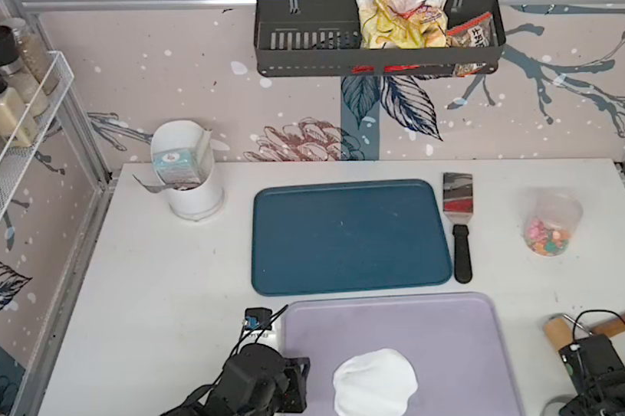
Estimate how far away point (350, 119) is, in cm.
119.3
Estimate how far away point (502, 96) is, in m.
1.167
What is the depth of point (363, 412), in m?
0.879
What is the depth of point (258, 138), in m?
1.219
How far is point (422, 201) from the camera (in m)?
1.171
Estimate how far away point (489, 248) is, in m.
1.087
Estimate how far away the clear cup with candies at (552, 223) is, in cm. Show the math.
Endpoints: (541, 254), (564, 192)
Actual span ≈ 12.5 cm
Span in the image = √((564 − 541)² + (254 − 192)²) = 66 px
Focal length ≈ 560 px
Depth = focal length × actual span / span in the image = 560 × 12.5 / 66 = 106.1 cm
